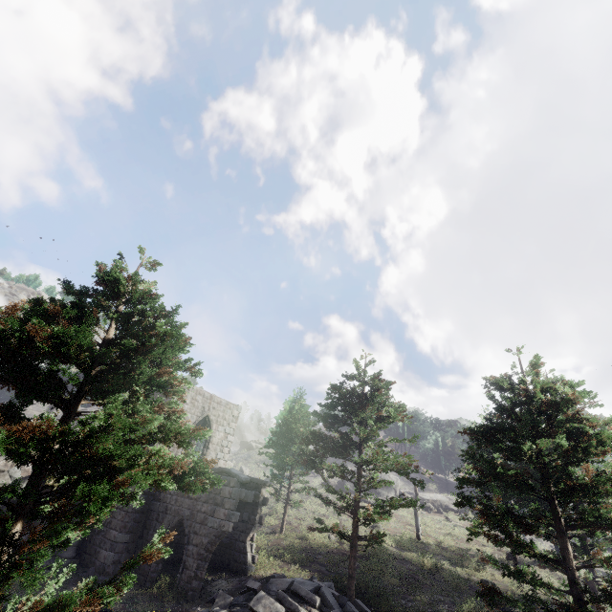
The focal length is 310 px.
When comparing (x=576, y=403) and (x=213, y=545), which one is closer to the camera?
(x=576, y=403)

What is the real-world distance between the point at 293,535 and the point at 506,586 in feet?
45.1

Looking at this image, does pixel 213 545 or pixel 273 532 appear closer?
pixel 213 545

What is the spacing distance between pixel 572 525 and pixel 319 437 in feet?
31.1

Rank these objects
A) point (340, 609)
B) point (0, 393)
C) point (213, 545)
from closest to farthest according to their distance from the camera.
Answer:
point (340, 609) → point (213, 545) → point (0, 393)

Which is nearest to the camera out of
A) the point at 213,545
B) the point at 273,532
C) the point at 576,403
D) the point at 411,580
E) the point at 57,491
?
the point at 57,491

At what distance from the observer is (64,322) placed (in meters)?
6.11

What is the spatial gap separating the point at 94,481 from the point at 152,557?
5.85 ft

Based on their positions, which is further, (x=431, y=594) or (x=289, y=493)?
(x=289, y=493)

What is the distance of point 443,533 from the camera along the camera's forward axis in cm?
3066

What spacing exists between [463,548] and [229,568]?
21894 millimetres

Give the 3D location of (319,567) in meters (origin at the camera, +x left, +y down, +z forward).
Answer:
(-0.78, 14.74, 17.25)

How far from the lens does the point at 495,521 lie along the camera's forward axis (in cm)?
806

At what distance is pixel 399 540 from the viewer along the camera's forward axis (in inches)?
934

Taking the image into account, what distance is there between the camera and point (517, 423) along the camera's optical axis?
925 centimetres

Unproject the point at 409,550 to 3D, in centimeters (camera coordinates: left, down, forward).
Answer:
(-785, 1849, 2316)

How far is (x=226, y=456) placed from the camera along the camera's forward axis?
69.8 ft

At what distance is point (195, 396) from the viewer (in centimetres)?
2008

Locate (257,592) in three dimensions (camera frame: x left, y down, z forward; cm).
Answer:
(189, 1119, 1196)

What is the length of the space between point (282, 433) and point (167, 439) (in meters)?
19.6

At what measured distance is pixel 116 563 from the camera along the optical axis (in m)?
14.8

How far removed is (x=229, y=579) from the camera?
14.5 meters

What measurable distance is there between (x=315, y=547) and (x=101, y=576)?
474 inches
